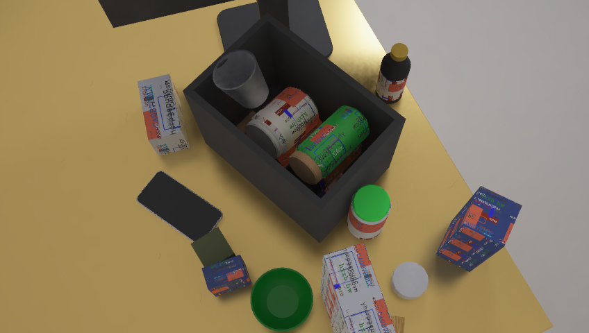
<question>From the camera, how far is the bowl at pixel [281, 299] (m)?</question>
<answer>1.056 m or so.</answer>
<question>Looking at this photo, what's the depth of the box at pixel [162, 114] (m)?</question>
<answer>1.105 m, roughly.</answer>
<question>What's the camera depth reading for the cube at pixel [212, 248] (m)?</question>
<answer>Looks like 1.038 m.</answer>
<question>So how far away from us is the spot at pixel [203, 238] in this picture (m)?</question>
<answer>Roughly 1.045 m from the viewpoint.</answer>
